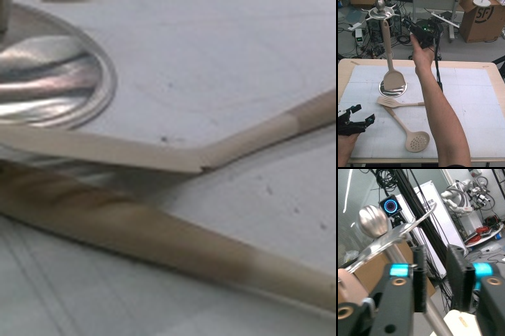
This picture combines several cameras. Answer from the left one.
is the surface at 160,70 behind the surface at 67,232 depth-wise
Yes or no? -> Yes.
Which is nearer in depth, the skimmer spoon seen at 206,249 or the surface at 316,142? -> skimmer spoon seen at 206,249
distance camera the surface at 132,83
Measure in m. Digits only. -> 0.326
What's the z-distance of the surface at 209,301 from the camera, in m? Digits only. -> 0.218
